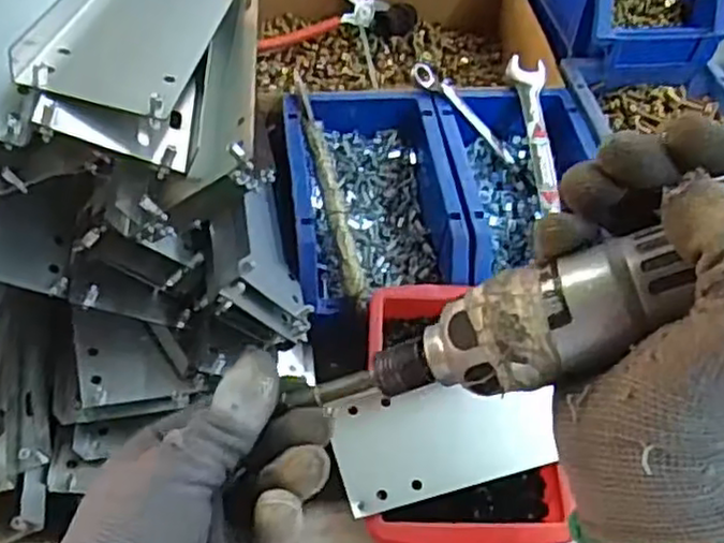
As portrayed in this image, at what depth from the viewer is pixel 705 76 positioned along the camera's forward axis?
54.1 cm

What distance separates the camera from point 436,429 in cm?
36.1

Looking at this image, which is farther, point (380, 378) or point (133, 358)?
point (133, 358)

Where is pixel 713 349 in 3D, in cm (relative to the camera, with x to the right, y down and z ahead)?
(9.9, 2.2, 20.4)

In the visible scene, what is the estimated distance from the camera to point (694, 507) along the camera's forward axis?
0.22 metres

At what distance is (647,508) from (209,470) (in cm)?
15.3

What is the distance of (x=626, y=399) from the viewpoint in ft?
0.73

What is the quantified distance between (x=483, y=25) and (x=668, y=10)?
164 millimetres

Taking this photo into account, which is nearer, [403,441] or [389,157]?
[403,441]

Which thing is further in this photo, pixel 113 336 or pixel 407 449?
pixel 113 336

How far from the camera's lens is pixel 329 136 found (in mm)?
509

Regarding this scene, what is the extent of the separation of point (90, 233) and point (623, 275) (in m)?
0.24

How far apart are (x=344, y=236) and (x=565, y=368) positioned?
0.22 metres

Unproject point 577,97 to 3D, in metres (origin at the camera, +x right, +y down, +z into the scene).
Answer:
(0.152, -0.123, 0.513)

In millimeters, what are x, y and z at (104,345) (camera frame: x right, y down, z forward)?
(-133, 38, 387)

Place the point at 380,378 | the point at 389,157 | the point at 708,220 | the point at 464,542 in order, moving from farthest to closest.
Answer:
the point at 389,157 → the point at 464,542 → the point at 380,378 → the point at 708,220

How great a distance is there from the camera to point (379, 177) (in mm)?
510

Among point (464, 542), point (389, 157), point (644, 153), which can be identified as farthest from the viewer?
point (389, 157)

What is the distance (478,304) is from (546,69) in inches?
13.30

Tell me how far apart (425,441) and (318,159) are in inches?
7.71

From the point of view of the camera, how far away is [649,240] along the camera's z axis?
233mm

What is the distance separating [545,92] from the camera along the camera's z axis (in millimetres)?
517

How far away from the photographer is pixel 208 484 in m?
0.27
